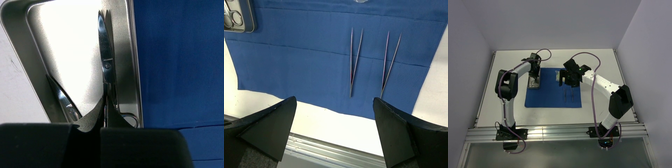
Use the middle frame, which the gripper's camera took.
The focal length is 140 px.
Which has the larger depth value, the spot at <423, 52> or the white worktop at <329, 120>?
the white worktop at <329, 120>

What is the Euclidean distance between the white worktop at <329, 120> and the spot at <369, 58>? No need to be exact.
0.18 metres

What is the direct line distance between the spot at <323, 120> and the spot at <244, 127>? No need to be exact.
0.28 metres

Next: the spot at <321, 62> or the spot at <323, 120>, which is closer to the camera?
the spot at <321, 62>

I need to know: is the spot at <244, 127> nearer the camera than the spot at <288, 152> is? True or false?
true

